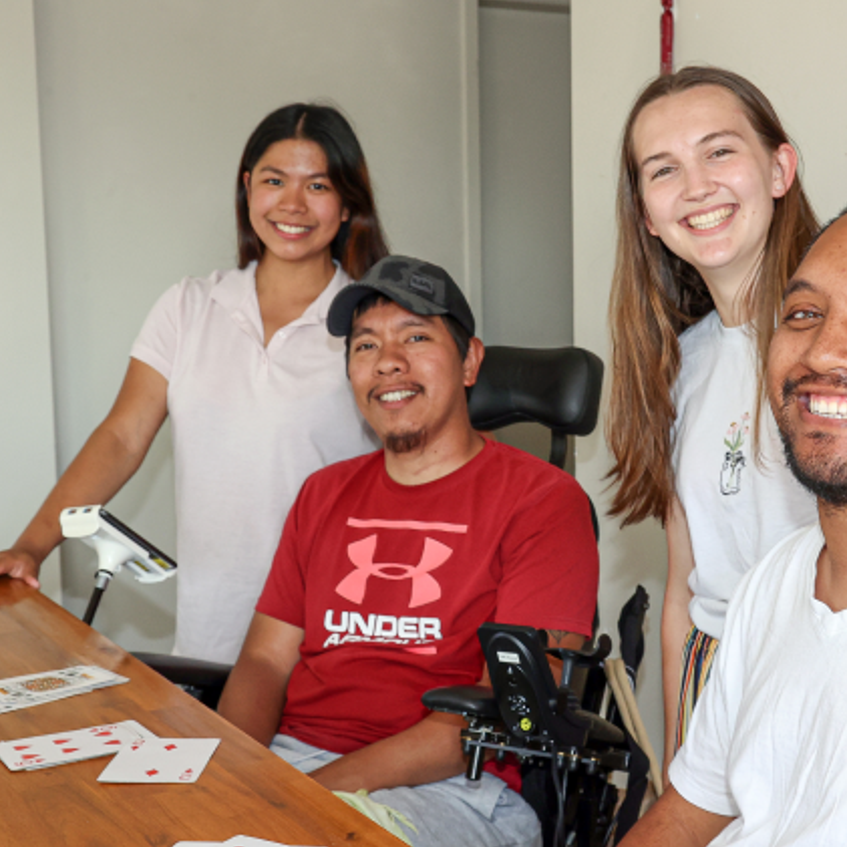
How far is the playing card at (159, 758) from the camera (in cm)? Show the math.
Endpoints: (97, 778), (220, 740)
True size ~ 15.5 cm
Size in the image = sqrt((220 - 97)**2 + (778 - 740)**2) = 129 px
Focal length ~ 1240 px
Depth = focal length * true size / size in the image = 1240 * 15.5 / 129 = 149.0 cm
